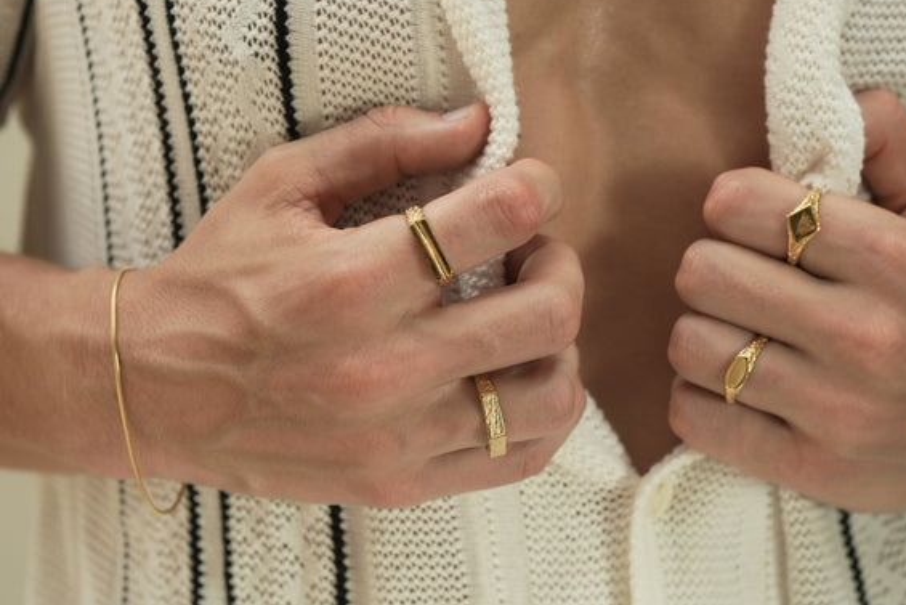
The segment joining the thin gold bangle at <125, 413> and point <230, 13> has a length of 4.1 inches.
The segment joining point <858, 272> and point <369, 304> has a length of 5.2 inches.
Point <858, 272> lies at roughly 22.1 inches from the camera.
